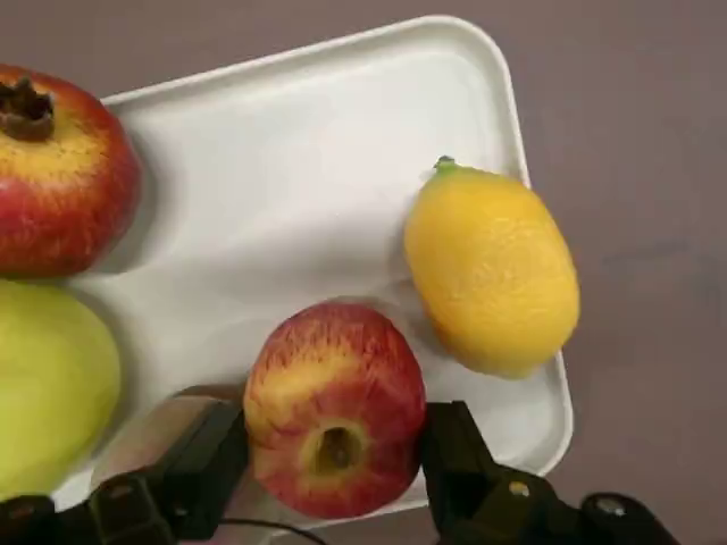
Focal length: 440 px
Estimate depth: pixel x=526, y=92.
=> Pixel x=526, y=92 has a depth from the camera of 0.204 m.
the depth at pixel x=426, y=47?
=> The distance from the camera to pixel x=426, y=47 is 0.199 m.
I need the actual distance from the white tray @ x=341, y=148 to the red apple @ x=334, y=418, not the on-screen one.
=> As the crow flies, the white tray @ x=341, y=148 to the red apple @ x=334, y=418 is 0.130 m.
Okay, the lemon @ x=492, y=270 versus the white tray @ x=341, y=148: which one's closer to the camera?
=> Of the two, the lemon @ x=492, y=270 and the white tray @ x=341, y=148, the one nearest the camera is the lemon.
